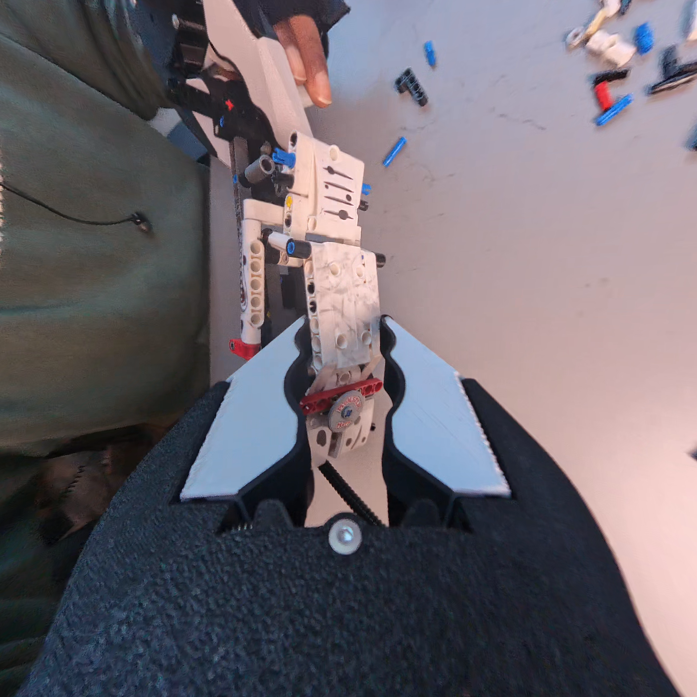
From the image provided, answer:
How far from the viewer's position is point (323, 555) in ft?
0.162

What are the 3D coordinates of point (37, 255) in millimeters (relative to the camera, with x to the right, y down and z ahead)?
(-269, -80, 253)

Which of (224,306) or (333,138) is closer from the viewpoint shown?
(333,138)

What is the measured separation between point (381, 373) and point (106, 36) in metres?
0.439

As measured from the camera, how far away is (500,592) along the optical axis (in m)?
0.045

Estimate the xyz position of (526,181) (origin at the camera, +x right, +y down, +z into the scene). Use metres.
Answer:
(0.118, -0.110, 0.193)

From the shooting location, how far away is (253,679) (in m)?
0.038

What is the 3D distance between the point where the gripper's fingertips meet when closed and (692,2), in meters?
0.246

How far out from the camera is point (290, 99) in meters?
0.155

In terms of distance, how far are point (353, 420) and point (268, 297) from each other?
7.6 cm

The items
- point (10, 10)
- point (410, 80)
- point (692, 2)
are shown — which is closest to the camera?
point (692, 2)

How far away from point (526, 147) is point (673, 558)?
252mm

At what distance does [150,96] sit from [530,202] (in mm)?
440

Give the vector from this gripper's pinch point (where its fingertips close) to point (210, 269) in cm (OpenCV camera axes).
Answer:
(-17.7, -8.7, 22.2)

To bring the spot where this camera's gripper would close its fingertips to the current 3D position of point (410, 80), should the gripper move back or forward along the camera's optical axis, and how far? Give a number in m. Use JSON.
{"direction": "forward", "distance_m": 0.076}

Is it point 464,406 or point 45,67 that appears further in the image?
point 45,67

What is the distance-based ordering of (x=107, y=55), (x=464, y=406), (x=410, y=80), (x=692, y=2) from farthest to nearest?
(x=107, y=55), (x=410, y=80), (x=692, y=2), (x=464, y=406)

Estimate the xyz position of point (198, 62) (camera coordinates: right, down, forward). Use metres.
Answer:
(-0.093, -0.176, 0.180)

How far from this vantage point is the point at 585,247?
0.176 metres

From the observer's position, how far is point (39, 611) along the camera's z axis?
0.260m

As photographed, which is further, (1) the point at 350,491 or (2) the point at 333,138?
(2) the point at 333,138

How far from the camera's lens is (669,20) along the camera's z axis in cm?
15.8

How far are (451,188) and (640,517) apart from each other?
0.772 ft

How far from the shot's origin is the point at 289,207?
13.1 centimetres

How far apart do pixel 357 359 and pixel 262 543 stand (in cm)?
9.3

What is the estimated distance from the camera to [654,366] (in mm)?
159

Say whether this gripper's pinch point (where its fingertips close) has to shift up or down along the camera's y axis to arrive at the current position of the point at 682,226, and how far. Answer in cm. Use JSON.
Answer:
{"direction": "up", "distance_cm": 5.0}
